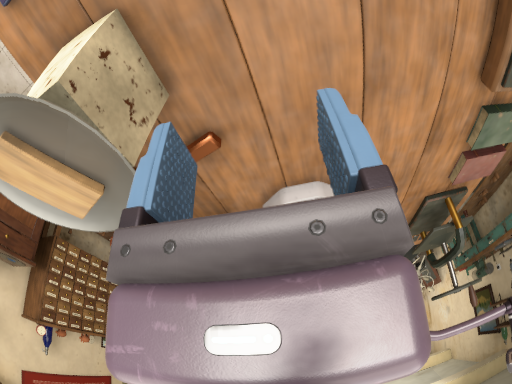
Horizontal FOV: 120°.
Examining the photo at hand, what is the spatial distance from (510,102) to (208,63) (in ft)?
2.348

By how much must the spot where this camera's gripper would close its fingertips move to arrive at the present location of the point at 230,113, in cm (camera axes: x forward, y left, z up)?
(28.2, 4.1, 10.4)

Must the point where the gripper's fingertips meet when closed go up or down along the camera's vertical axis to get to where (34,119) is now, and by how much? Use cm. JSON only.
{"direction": "up", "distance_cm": 2.5}

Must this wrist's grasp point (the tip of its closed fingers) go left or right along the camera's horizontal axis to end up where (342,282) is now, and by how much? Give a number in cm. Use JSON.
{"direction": "right", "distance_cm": 2.4}

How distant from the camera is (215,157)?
0.501 metres

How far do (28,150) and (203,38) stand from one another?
0.261 m

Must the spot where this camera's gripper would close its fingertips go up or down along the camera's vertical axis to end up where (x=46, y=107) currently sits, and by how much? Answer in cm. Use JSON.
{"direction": "up", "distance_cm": 3.0}

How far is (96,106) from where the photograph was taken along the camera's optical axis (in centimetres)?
20.0

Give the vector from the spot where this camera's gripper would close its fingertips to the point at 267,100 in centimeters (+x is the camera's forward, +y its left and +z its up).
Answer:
(26.3, -2.3, 12.1)

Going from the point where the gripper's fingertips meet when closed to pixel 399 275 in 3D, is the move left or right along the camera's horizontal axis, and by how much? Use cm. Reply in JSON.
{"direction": "right", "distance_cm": 3.9}

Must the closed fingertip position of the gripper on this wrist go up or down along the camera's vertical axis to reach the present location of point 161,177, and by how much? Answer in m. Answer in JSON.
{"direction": "down", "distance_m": 0.026}

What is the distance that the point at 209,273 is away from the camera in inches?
2.46

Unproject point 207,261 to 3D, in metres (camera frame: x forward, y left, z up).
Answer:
(0.064, 0.013, -0.019)

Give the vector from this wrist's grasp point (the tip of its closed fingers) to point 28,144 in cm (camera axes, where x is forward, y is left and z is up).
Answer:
(2.1, 19.9, 1.0)

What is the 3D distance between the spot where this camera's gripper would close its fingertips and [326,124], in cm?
4.3

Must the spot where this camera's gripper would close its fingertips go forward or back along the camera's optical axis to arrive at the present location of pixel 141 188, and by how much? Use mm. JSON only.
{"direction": "back", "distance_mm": 33}

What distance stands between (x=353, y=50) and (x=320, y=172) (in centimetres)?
30.5

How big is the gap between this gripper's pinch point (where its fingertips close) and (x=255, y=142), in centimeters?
35.1

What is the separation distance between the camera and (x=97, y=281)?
6.231ft

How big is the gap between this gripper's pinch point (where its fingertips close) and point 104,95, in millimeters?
193
